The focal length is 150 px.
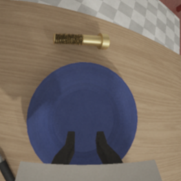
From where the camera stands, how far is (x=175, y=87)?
28.0cm

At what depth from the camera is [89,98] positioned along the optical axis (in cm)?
20.0

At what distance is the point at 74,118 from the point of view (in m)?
0.190

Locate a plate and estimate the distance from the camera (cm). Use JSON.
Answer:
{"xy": [82, 112], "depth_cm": 19.4}

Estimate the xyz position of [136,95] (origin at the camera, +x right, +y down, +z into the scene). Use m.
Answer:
(0.078, 0.009, 0.236)

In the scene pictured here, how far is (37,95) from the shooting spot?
0.162 metres

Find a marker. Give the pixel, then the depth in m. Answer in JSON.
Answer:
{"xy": [4, 168], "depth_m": 0.139}

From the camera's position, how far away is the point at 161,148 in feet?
0.813

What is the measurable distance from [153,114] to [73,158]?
6.26 inches

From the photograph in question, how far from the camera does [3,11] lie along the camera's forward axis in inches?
6.78

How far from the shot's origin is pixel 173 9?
1458mm

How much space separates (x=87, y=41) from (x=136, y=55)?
102 millimetres

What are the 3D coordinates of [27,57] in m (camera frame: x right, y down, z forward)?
(-0.084, -0.045, 0.180)

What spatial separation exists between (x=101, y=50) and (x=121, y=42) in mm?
45

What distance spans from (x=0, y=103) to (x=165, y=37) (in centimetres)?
34.6

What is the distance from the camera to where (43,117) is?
168mm

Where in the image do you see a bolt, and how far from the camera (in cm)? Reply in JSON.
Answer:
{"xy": [83, 40], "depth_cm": 19.2}
